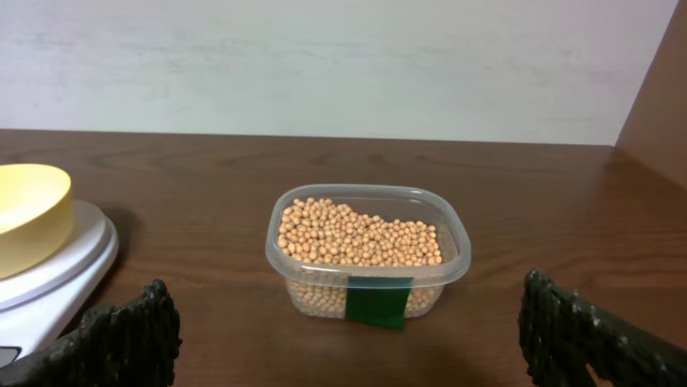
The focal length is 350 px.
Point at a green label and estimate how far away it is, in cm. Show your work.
Pixel: (376, 305)
Edges: (347, 296), (405, 304)
Span in pixels = √((405 − 347)² + (304 − 296)²) = 59 px
Real span ≈ 4.5 cm
Distance from the camera = focal length × real span / span in pixels = 350 × 4.5 / 59 = 26.7 cm
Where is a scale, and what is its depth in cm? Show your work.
Pixel: (46, 291)
Edges: (29, 269), (76, 312)
Span in pixels = √((76 − 29)² + (312 − 269)²) = 64 px
Real span ≈ 5.1 cm
Distance from the camera = focal length × real span / span in pixels = 350 × 5.1 / 64 = 27.9 cm
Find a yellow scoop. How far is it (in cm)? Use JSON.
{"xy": [44, 215], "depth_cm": 26.3}
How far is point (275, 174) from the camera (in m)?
0.496
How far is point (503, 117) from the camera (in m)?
0.628
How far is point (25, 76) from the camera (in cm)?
53.8
